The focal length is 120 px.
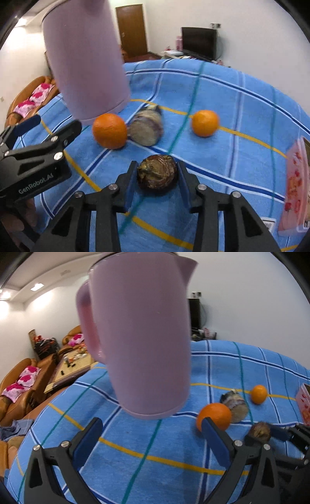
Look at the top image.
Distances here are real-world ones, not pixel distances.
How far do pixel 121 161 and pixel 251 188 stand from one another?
16.3cm

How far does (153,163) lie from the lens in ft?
0.347

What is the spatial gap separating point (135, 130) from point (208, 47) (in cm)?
168.3

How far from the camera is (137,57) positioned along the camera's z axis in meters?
3.501

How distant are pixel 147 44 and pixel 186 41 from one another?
2.590 metres

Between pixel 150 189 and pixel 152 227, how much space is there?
4.0 cm

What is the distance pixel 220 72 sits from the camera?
174 mm

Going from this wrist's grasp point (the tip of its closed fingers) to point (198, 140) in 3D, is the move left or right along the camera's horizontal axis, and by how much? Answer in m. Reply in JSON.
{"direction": "right", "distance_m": 0.055}

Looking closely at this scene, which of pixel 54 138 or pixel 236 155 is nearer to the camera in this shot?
pixel 54 138

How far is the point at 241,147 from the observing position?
13.3cm

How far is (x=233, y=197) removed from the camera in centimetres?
5.9

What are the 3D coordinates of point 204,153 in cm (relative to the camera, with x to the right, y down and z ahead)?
(5.8, 2.4, 13.5)

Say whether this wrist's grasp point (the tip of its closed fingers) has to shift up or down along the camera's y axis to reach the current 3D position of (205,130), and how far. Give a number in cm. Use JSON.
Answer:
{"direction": "up", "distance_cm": 4.1}

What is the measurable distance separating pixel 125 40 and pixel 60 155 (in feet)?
14.437

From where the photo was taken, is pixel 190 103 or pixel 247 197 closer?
pixel 247 197

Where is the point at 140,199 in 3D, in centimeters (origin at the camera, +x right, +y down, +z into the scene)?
(-1.6, 6.6, 10.5)

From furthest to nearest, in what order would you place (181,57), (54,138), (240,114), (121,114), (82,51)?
(181,57), (121,114), (240,114), (82,51), (54,138)

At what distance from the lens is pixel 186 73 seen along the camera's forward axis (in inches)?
7.58

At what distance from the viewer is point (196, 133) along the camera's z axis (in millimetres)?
149

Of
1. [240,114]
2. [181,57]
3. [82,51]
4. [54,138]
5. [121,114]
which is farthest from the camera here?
[181,57]

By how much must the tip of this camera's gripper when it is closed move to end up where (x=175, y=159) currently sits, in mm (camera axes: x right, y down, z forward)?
(21, -7, 3)

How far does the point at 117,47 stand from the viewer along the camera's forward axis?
0.150m

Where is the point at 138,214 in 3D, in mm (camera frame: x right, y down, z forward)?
(-17, 78, 95)

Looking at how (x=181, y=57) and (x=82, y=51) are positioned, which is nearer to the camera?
(x=82, y=51)

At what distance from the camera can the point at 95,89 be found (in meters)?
0.154

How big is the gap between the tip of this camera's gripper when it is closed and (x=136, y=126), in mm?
51

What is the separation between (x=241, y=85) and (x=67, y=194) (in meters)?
0.312
